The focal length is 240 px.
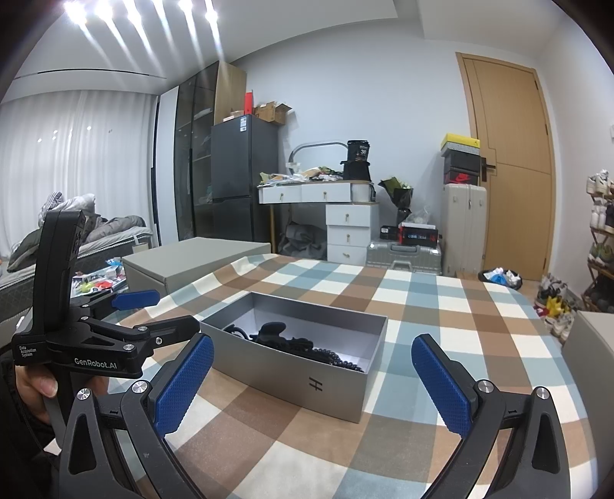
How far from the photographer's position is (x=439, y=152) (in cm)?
164.8

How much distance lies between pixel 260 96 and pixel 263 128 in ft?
2.23

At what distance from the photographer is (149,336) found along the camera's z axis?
122 mm

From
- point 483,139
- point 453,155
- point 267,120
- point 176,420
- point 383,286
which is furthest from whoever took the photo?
point 267,120

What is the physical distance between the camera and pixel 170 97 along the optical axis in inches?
82.88

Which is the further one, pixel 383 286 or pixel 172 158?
pixel 172 158

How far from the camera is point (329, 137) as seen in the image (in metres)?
2.02

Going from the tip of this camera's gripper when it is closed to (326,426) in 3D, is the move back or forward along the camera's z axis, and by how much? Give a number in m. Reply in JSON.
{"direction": "forward", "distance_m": 0.046}

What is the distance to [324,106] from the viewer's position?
193.9 cm

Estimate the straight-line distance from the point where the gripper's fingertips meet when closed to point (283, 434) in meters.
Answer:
0.12

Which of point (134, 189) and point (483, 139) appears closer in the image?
point (483, 139)

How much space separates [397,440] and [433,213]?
201.6 centimetres

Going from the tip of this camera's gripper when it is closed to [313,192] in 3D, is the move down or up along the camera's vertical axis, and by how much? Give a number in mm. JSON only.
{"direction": "up", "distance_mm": 593}

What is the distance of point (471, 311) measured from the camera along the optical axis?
14.00 inches

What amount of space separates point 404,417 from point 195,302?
40.8cm

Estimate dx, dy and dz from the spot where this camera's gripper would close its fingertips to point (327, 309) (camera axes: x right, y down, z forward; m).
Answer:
(0.014, 0.014, 0.144)

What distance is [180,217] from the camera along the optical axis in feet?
8.39

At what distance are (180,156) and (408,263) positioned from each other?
8.916 feet

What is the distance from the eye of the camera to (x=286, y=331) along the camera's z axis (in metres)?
0.31

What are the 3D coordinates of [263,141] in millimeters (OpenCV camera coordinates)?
(-486, -1199, 2009)

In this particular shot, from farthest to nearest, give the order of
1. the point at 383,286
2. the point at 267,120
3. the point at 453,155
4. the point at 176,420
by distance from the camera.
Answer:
the point at 267,120 → the point at 453,155 → the point at 383,286 → the point at 176,420

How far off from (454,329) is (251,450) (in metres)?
0.32

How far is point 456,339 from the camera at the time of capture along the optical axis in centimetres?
28.4

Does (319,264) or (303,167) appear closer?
(319,264)

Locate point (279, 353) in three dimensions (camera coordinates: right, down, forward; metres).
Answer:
(-0.029, 0.073, 0.188)

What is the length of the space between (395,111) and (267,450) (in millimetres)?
2295

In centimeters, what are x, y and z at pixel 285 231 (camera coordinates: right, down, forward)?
(-27.2, -32.9, 218.5)
